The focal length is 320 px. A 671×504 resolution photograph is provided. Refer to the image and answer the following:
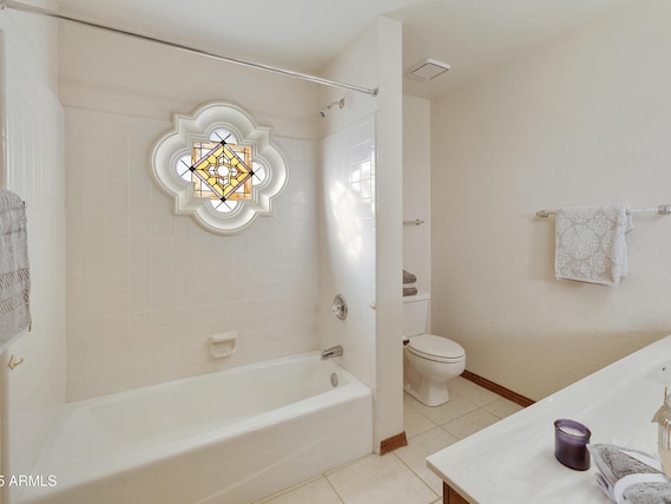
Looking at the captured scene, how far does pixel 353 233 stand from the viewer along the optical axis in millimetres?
2016

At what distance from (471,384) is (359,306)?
1348 mm

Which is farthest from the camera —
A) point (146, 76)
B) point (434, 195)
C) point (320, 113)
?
point (434, 195)

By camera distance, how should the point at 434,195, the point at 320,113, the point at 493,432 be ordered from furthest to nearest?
the point at 434,195 > the point at 320,113 > the point at 493,432

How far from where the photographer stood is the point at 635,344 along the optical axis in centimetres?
165

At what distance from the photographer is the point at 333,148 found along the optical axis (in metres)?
2.20

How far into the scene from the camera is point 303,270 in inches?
94.8

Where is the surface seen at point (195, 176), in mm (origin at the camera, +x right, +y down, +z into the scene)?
(-871, -472, 2057)

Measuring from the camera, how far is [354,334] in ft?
6.68

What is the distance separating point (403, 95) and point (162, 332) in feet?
8.40

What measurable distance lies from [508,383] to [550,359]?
1.35 ft

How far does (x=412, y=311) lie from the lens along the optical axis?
8.33 feet

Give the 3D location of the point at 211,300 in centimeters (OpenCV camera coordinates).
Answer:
(-79, 31, 212)

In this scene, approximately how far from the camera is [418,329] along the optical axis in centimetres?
257

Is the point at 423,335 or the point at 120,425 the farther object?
the point at 423,335

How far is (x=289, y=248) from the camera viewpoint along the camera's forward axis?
2.34m

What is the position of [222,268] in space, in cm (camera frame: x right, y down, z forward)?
(-73, 11, 214)

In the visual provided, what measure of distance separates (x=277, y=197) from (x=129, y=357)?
51.7 inches

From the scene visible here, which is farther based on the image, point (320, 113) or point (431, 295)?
point (431, 295)

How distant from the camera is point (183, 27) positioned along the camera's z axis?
6.15 feet

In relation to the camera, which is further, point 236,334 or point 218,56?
point 236,334

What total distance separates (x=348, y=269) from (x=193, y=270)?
0.97 m

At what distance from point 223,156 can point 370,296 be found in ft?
4.33
